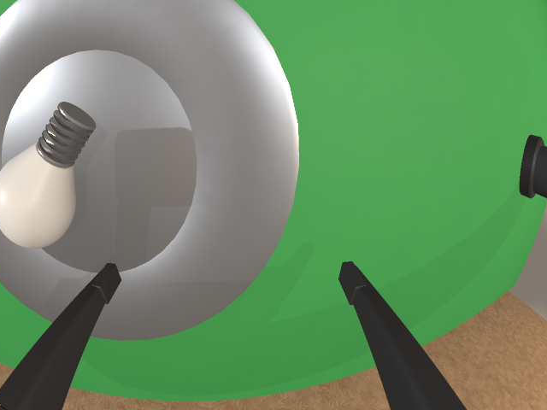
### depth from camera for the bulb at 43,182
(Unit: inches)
roughly 2.0in

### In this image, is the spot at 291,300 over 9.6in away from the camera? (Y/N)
N

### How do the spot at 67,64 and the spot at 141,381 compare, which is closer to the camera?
the spot at 67,64

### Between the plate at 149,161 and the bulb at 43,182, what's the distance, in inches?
roughly 1.7in

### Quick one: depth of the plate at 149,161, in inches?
roughly 3.4in

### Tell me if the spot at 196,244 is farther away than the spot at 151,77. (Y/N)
Y

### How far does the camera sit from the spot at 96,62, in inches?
roughly 2.6in

